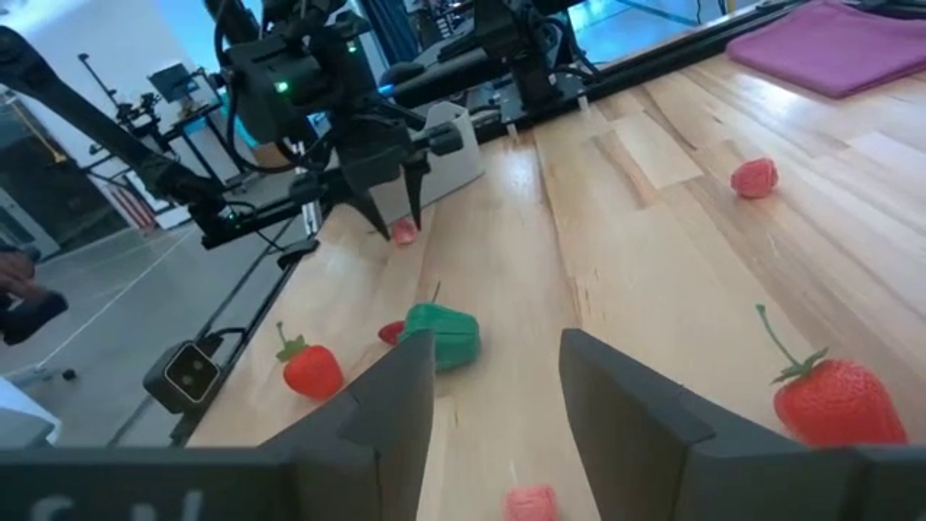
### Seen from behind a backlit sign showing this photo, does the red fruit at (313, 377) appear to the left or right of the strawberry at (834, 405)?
right

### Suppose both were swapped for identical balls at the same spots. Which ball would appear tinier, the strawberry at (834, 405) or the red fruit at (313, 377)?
the red fruit

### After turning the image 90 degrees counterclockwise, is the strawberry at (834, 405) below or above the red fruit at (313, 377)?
above

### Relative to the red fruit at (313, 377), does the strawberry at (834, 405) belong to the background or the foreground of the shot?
the foreground

